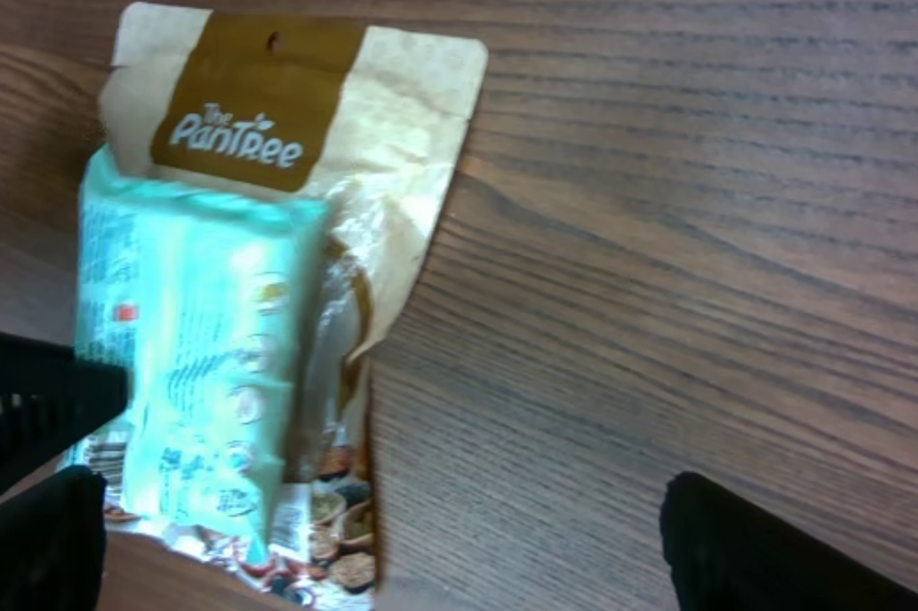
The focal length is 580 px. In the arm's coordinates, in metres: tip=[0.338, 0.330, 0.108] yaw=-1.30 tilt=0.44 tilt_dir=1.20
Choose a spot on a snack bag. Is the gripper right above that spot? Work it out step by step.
Snack bag: pixel (270, 107)
Going straight down, the gripper lands at: (515, 338)
Offset right in the image ≈ -0.086 m
Offset up in the image ≈ 0.079 m
Image right, in the arm's axes = (cos(yaw), sin(yaw)) = (cos(-1.30), sin(-1.30)) = (0.267, -0.964)
Image up, in the arm's axes = (-sin(yaw), cos(yaw)) = (0.964, 0.267)
Move = offset right * image right + offset up * image up = -0.086 * (0.267, -0.964) + 0.079 * (0.964, 0.267) = (0.053, 0.104) m
Goal = tip + move = (0.338, 0.330) + (0.053, 0.104) = (0.391, 0.434) m
Length of the move = sqrt(0.053^2 + 0.104^2) = 0.117 m
Lined up (within 0.02 m)? 0.117 >= 0.02, so no
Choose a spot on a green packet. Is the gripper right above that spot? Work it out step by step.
Green packet: pixel (199, 256)
Going straight down, the gripper lands at: (515, 338)
Offset right in the image ≈ -0.084 m
Offset up in the image ≈ 0.031 m
Image right, in the arm's axes = (cos(yaw), sin(yaw)) = (cos(-1.30), sin(-1.30)) = (0.267, -0.964)
Image up, in the arm's axes = (-sin(yaw), cos(yaw)) = (0.964, 0.267)
Move = offset right * image right + offset up * image up = -0.084 * (0.267, -0.964) + 0.031 * (0.964, 0.267) = (0.007, 0.089) m
Goal = tip + move = (0.338, 0.330) + (0.007, 0.089) = (0.345, 0.419) m
Length of the move = sqrt(0.007^2 + 0.089^2) = 0.089 m
Lined up (within 0.02 m)? 0.089 >= 0.02, so no
